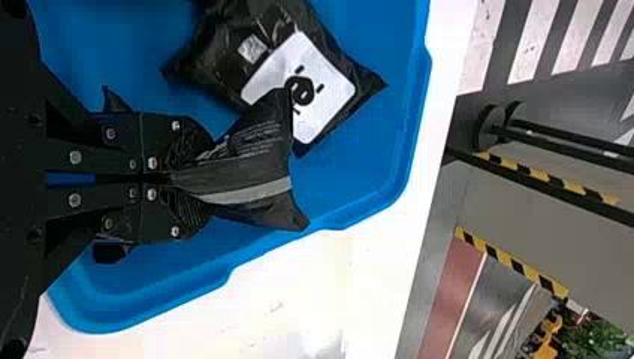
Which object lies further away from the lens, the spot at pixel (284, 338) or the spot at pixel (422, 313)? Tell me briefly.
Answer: The spot at pixel (422, 313).
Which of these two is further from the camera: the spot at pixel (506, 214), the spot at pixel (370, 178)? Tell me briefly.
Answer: The spot at pixel (506, 214) is farther.
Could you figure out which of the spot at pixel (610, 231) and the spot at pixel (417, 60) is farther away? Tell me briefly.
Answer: I think the spot at pixel (610, 231).
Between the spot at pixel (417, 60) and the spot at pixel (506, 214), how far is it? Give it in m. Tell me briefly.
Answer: Somewhere around 2.37 meters.
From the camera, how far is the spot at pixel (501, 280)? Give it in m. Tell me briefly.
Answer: 4.08 meters or so.
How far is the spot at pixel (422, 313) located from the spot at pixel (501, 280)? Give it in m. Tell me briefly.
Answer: They're about 1.87 meters apart.
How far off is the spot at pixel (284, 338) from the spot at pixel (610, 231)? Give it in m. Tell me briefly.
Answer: Approximately 2.18 meters.
